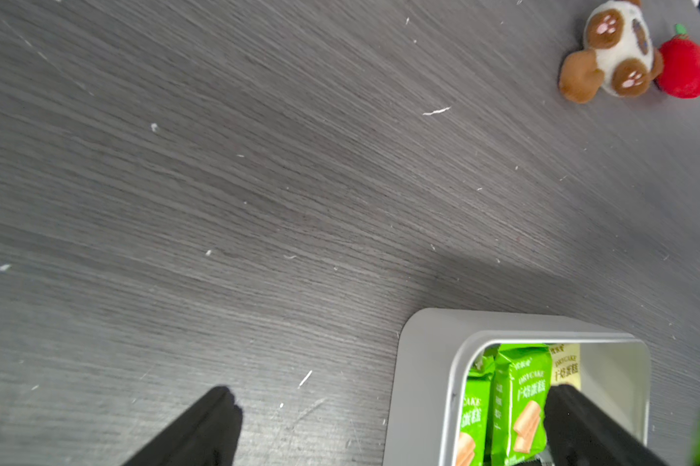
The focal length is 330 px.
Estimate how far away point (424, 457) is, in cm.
16.8
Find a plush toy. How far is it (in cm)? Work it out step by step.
Position in the image: (618, 64)
Endpoints: (560, 71), (649, 36)
Size in the image = √((649 - 560)² + (71 - 36)²) = 96 px
True size ≈ 8.4 cm
Depth = focal length · true size / size in the image = 330 · 8.4 / 96 = 28.9 cm
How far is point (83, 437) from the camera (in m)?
0.14
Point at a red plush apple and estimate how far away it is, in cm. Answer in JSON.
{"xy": [683, 80], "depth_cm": 35.1}
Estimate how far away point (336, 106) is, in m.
0.19
